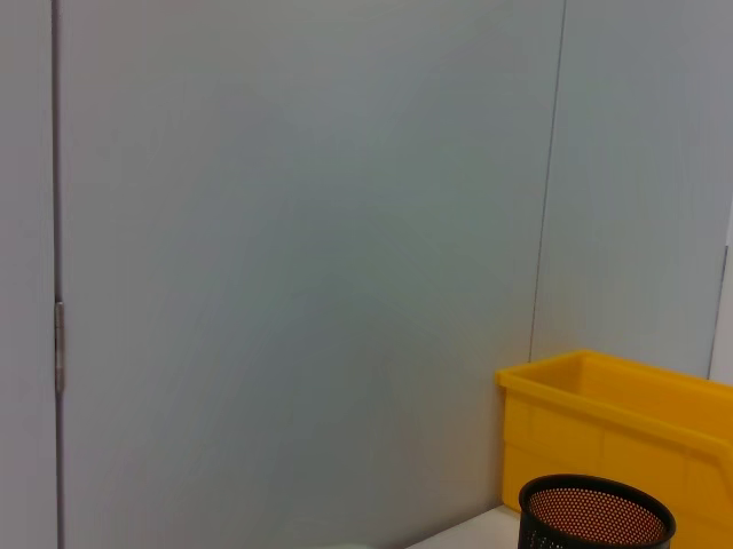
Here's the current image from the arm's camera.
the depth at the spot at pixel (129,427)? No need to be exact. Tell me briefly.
I'd estimate 38 cm.
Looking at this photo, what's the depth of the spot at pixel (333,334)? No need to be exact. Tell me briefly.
Its depth is about 46 cm.
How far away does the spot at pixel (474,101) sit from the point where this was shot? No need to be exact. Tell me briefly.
Looks like 52 cm.
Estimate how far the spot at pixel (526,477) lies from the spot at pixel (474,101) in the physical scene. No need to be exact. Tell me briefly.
That's roughly 31 cm.
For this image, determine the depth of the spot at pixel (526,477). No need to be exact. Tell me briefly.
Close to 58 cm.
